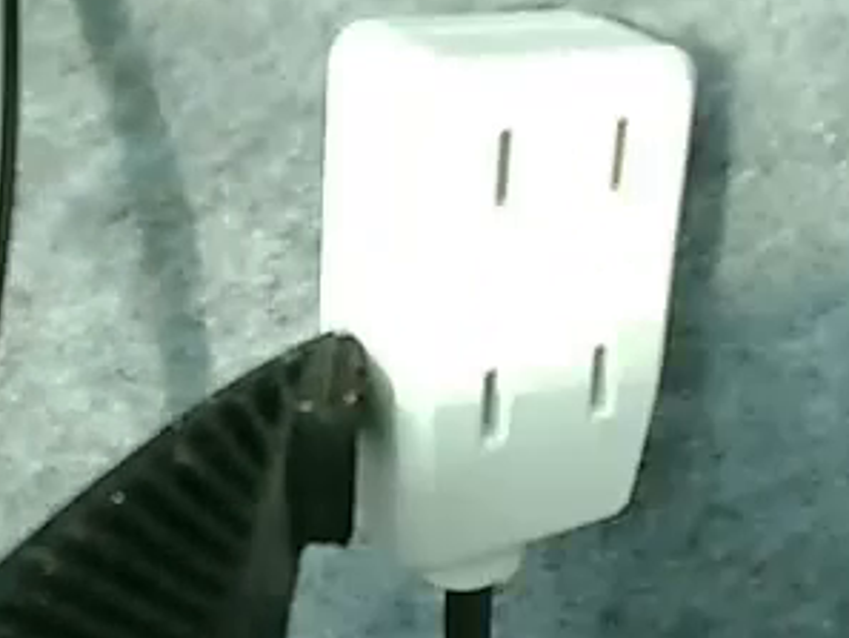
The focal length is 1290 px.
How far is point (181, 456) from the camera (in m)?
0.104
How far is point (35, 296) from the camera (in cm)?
14.2
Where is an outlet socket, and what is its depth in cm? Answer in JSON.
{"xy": [507, 281], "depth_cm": 11.4}
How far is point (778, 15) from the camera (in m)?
0.127
